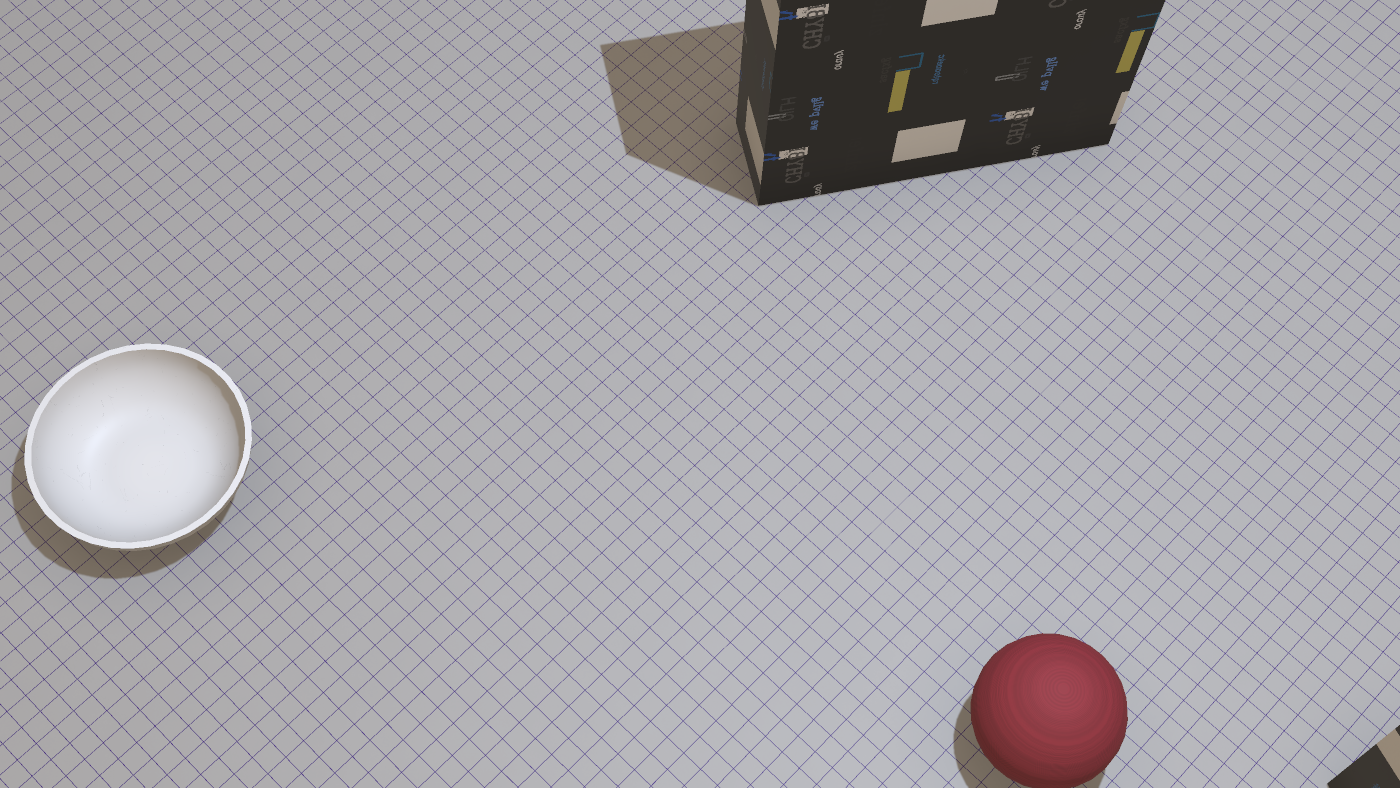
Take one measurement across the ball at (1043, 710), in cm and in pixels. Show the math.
Actual span: about 6.6 cm
Opposite edges: (971, 710), (1126, 710)
Span in pixels = 1126 - 971 = 155 px
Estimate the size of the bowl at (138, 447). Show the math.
Actual span: about 10.2 cm
Opposite edges: (25, 447), (250, 447)
Span in pixels = 250 - 25 = 225 px
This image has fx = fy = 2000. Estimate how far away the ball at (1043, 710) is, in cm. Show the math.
Distance = focal length * actual span / span in pixels = 2000 * 6.6 / 155 = 85.2 cm
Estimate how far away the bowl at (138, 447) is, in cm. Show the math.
Distance = focal length * actual span / span in pixels = 2000 * 10.2 / 225 = 90.7 cm
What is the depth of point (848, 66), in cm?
92.3
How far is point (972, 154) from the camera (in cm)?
102.1
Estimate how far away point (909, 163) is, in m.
1.015
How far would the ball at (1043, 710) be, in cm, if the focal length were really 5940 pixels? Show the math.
Distance = focal length * actual span / span in pixels = 5940 * 6.6 / 155 = 252.9 cm
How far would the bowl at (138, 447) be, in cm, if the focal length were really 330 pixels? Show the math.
Distance = focal length * actual span / span in pixels = 330 * 10.2 / 225 = 15.0 cm
